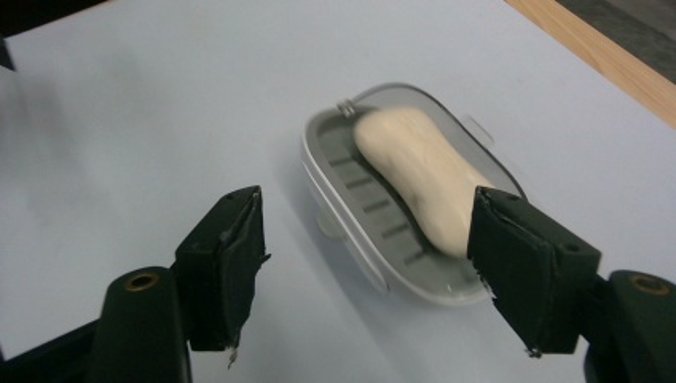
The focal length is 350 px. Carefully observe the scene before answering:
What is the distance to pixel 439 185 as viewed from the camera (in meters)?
0.168

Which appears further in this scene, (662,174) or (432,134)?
(662,174)

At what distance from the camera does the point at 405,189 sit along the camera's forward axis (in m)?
0.176

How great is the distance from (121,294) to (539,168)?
24.9 centimetres

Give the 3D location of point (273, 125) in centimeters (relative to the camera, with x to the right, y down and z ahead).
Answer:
(-4.8, -5.0, 26.2)

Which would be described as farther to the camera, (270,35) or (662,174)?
(270,35)

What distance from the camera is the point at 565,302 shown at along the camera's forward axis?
68 mm

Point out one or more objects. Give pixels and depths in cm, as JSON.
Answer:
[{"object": "soap", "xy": [418, 179], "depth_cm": 17.3}]

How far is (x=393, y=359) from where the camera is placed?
0.188 metres

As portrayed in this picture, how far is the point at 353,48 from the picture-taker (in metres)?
0.293

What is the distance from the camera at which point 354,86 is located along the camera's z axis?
0.900 ft

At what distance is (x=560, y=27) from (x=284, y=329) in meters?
0.342

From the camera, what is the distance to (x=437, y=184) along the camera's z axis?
0.553 ft

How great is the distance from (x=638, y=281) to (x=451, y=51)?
0.261 m

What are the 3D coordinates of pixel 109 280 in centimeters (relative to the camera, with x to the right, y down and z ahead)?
(-14.4, 5.6, 21.7)

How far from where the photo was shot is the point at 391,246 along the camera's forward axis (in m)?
0.167

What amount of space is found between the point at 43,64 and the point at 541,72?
1.379 feet

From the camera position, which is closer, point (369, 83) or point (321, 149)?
point (321, 149)
